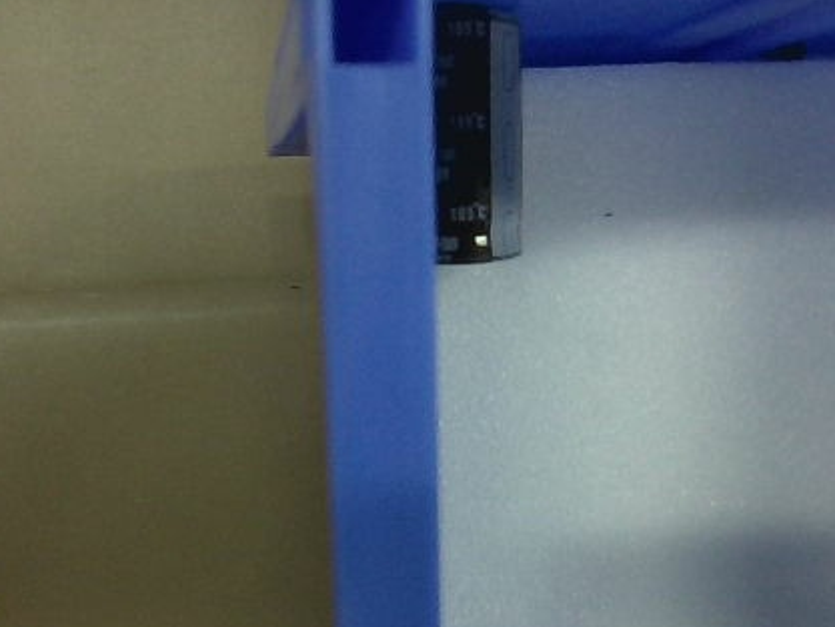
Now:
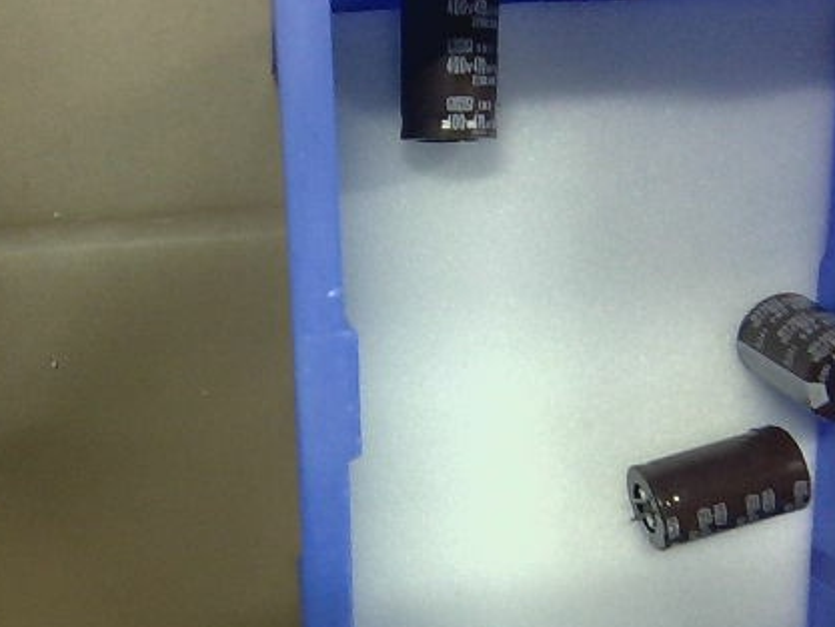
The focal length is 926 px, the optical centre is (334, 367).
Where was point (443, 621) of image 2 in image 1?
out of view
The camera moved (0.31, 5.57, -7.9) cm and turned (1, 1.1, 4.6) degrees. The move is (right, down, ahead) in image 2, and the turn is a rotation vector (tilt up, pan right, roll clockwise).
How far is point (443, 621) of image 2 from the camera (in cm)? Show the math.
In image 1: out of view, so can't triangulate
Estimated depth ≈ 33.0 cm
